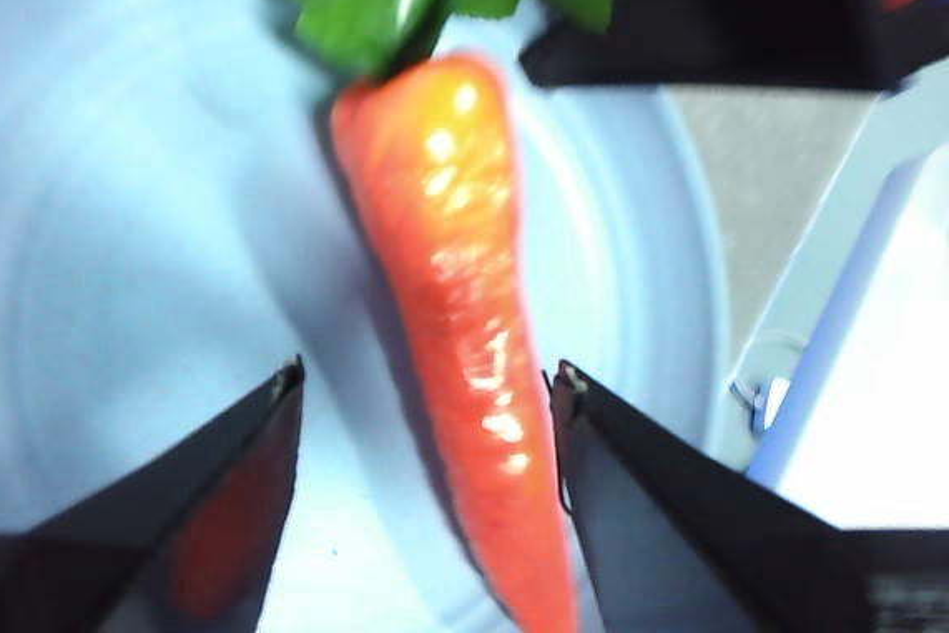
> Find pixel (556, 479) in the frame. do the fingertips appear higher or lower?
The fingertips are higher in the frame.
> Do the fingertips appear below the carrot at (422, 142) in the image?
Yep.
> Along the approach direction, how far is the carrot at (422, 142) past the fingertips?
It's 6.7 centimeters.
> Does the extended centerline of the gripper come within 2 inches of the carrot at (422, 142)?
yep
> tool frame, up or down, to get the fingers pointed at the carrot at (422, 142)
Move the gripper up.
